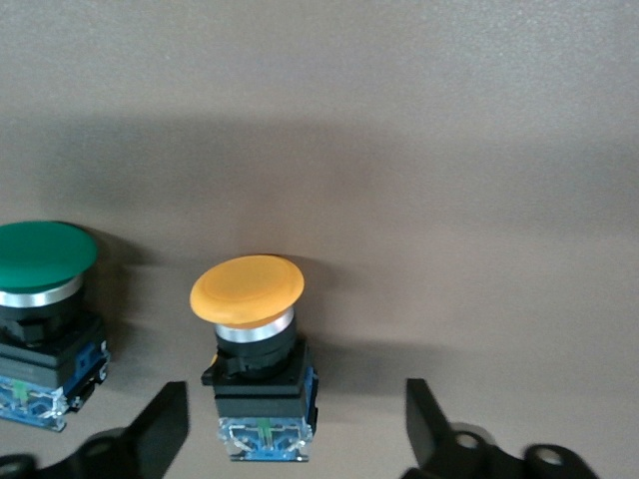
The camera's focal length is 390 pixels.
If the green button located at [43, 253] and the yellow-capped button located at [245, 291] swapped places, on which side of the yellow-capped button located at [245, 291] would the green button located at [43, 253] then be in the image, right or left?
Right.
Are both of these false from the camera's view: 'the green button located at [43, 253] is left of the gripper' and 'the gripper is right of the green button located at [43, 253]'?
No.
